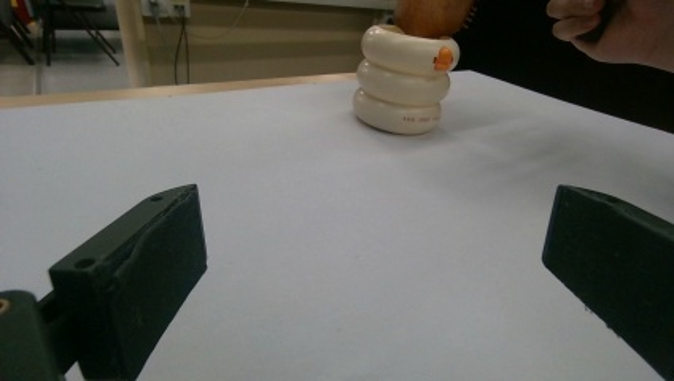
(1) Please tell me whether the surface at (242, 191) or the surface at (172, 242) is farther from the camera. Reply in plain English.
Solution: Of the surface at (242, 191) and the surface at (172, 242), the camera is farther from the surface at (242, 191).
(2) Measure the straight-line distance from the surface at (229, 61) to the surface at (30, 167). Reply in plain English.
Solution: The estimated distance from the surface at (30, 167) to the surface at (229, 61) is 56.9 inches.
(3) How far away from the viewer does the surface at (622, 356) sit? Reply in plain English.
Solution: Looking through the camera, the surface at (622, 356) is about 6.7 inches away.
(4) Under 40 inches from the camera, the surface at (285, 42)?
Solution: No
